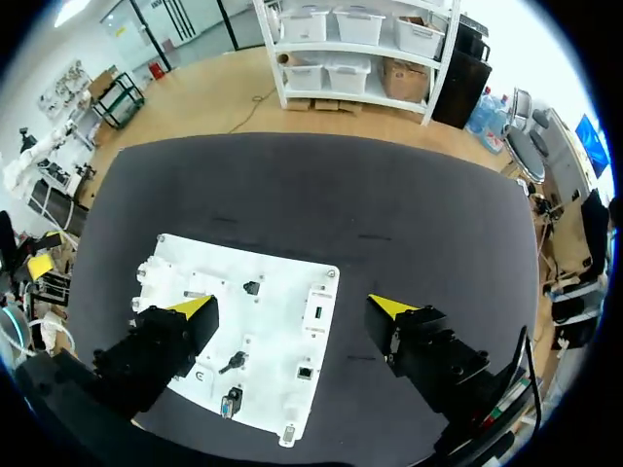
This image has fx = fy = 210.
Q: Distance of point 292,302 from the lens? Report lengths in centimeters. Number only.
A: 24.0
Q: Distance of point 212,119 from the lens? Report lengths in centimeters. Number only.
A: 142.0
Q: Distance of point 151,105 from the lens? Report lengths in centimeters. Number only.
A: 182.7
